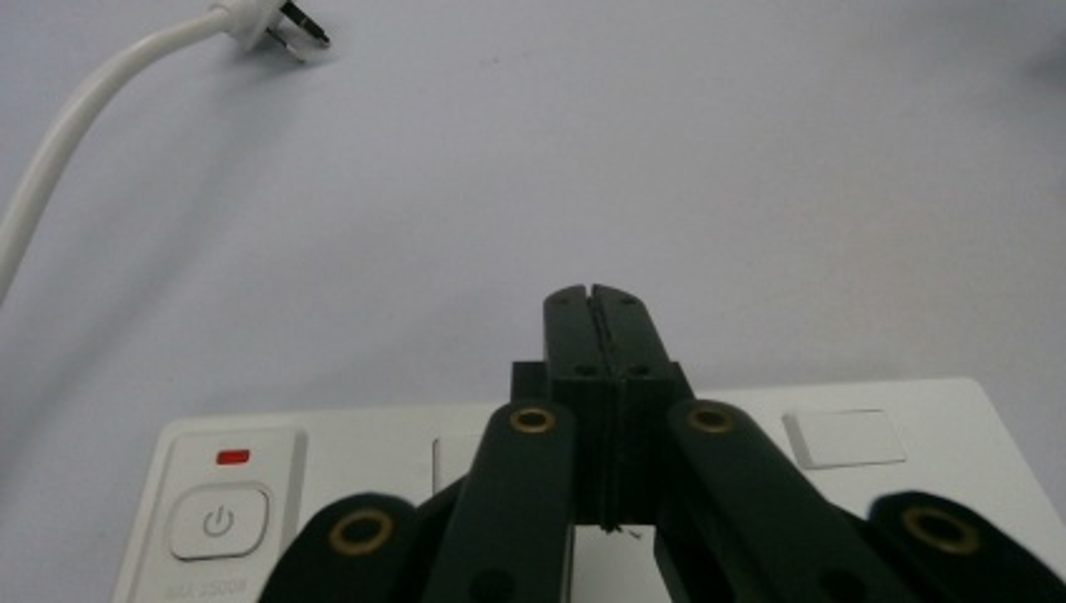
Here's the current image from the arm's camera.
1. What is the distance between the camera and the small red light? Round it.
Maybe 0.12 m.
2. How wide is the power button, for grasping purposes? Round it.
I'd put it at 0.02 m.
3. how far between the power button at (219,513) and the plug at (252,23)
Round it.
That's roughly 0.18 m.
